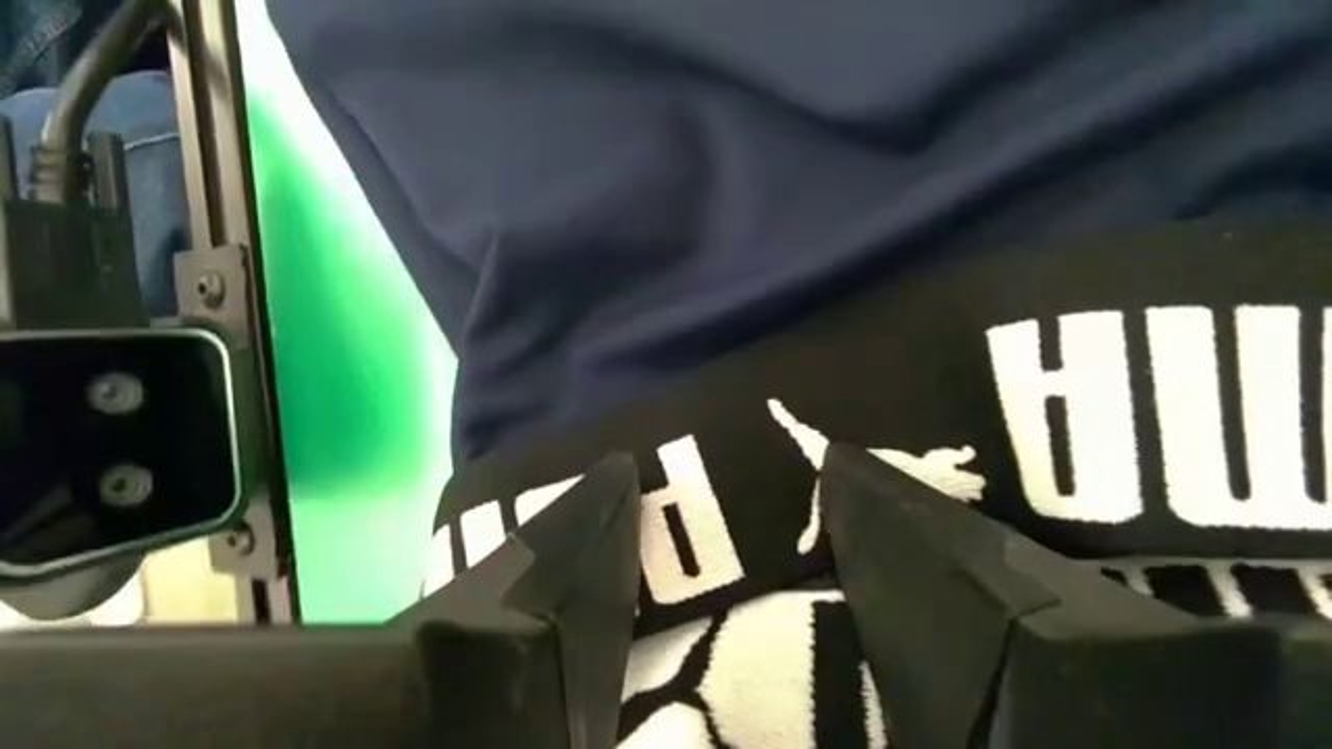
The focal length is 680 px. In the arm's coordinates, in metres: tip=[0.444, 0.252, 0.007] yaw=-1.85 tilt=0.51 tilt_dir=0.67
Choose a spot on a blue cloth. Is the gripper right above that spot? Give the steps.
Blue cloth: at (136, 107)
Going straight down, the gripper lands at: (731, 491)
Error right in the picture ≈ -0.140 m
Error up in the picture ≈ 0.076 m
Picture right, in the arm's axes = (cos(yaw), sin(yaw)) = (cos(-1.85), sin(-1.85)) = (-0.276, -0.961)
Picture up, in the arm's axes = (-sin(yaw), cos(yaw)) = (0.961, -0.276)
Move = error right * picture right + error up * picture up = -0.140 * (-0.276, -0.961) + 0.076 * (0.961, -0.276) = (0.112, 0.114) m
Target = tip + move = (0.444, 0.252) + (0.112, 0.114) = (0.556, 0.366) m
Distance to move = sqrt(0.112^2 + 0.114^2) = 0.160 m
Lined up (within 0.02 m)? 0.160 >= 0.02, so no
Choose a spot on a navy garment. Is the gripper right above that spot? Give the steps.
Navy garment: at (654, 169)
Going straight down, the gripper lands at: (731, 491)
Error right in the picture ≈ -0.014 m
Error up in the picture ≈ 0.052 m
Picture right, in the arm's axes = (cos(yaw), sin(yaw)) = (cos(-1.85), sin(-1.85)) = (-0.276, -0.961)
Picture up, in the arm's axes = (-sin(yaw), cos(yaw)) = (0.961, -0.276)
Move = error right * picture right + error up * picture up = -0.014 * (-0.276, -0.961) + 0.052 * (0.961, -0.276) = (0.054, -0.001) m
Target = tip + move = (0.444, 0.252) + (0.054, -0.001) = (0.498, 0.251) m
Distance to move = sqrt(0.054^2 + (-0.001)^2) = 0.054 m
Lined up (within 0.02 m)? 0.054 >= 0.02, so no
